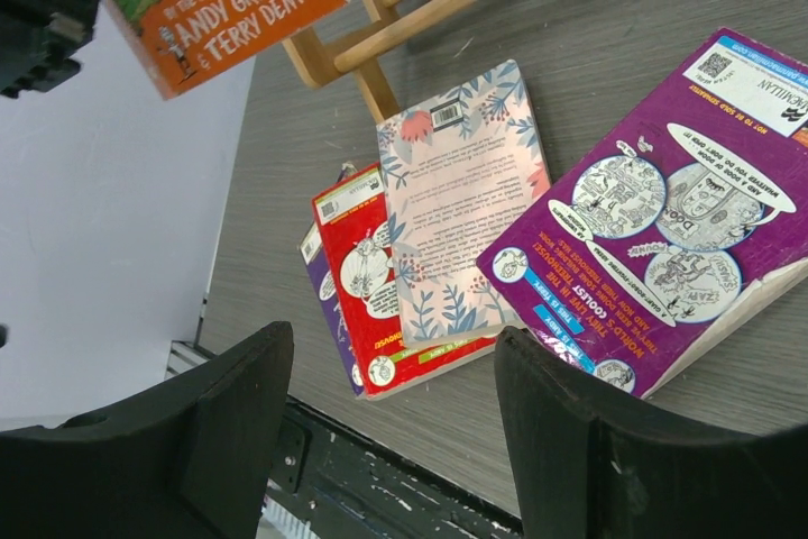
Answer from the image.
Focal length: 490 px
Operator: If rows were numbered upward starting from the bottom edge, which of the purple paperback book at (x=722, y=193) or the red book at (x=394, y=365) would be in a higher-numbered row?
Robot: the purple paperback book
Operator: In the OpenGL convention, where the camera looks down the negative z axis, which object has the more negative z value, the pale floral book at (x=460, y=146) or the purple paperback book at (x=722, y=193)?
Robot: the pale floral book
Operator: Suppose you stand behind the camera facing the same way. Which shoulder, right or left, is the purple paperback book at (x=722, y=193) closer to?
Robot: right
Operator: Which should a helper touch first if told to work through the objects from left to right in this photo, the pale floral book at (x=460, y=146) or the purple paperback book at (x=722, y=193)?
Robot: the pale floral book
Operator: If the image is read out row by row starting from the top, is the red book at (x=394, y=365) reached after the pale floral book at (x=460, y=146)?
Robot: yes
